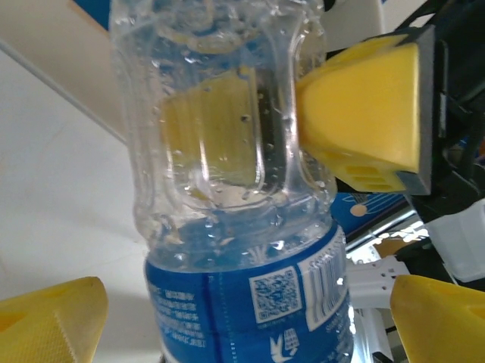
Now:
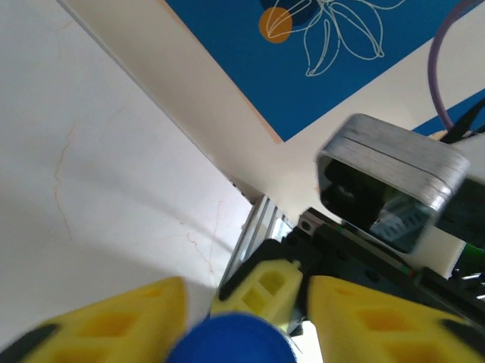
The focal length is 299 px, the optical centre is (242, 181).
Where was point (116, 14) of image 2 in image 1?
[43, 36]
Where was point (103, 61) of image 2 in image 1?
[33, 86]
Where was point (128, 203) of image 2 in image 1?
[74, 230]
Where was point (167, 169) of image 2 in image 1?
[115, 188]
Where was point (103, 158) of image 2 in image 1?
[41, 187]
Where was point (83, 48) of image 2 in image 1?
[8, 75]
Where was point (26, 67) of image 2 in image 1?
out of view
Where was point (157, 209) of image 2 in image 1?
[107, 231]
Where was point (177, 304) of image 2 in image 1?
on the gripper
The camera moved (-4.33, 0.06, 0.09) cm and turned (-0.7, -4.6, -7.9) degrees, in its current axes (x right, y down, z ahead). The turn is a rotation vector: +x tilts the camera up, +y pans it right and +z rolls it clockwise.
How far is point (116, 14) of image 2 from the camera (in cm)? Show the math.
In image 1: (43, 36)
Lens distortion: small
Without the rotation = (43, 36) rotated by (0.7, 4.6, 7.9) degrees = (95, 15)
Shift in x = 95 - 116 = -21 px
Pixels from centre = 95 - 242 = -147 px
Depth = (focal length * move right - pixels from centre * move ahead) / shift = (299 * (-4.33) - (-147) * 0.09) / (-21) = (-1294.67 - (-13.23)) / (-21) = -1281.44 / (-21) = 61.0 cm
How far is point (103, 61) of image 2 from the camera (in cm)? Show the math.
In image 1: (33, 86)
Lens distortion: small
Without the rotation = (33, 86) rotated by (0.7, 4.6, 7.9) degrees = (80, 62)
Shift in x = 80 - 103 = -23 px
Pixels from centre = 80 - 242 = -162 px
Depth = (focal length * move right - pixels from centre * move ahead) / shift = (299 * (-4.33) - (-162) * 0.09) / (-23) = (-1294.67 - (-14.58)) / (-23) = -1280.09 / (-23) = 55.7 cm
